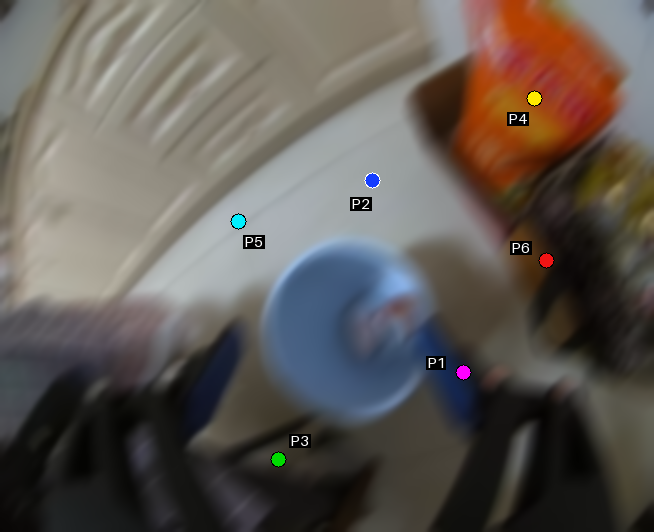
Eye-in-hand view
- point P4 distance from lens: 23.7 cm
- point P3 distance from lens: 64.9 cm
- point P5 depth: 85.2 cm
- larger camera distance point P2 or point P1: point P2
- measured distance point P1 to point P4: 40.1 cm
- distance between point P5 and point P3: 77.4 cm
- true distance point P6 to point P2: 49.8 cm
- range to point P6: 22.8 cm
